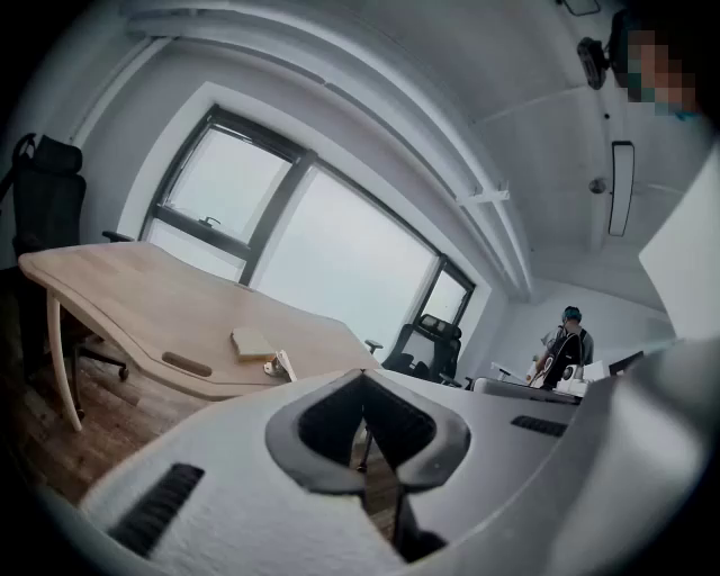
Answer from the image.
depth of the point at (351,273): 1.52 m
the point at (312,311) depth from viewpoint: 1.43 m
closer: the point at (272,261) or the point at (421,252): the point at (272,261)
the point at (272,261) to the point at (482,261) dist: 2.26 m
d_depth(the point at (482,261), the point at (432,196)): 0.53 m
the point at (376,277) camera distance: 1.64 m
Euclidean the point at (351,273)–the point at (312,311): 0.48 m
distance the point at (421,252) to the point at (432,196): 0.66 m
